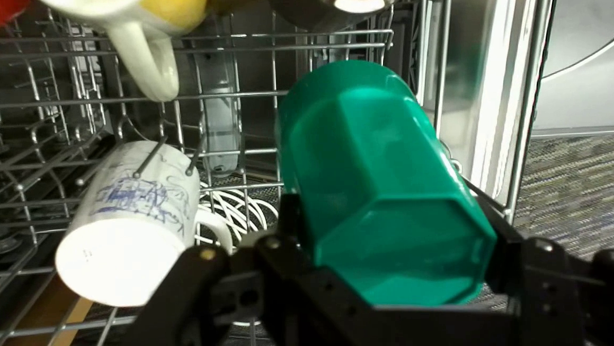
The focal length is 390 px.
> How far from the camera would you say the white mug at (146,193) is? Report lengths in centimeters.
26.4
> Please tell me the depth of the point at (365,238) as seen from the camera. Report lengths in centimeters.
13.0
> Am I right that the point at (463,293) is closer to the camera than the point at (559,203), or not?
yep
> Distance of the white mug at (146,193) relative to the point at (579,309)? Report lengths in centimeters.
24.6
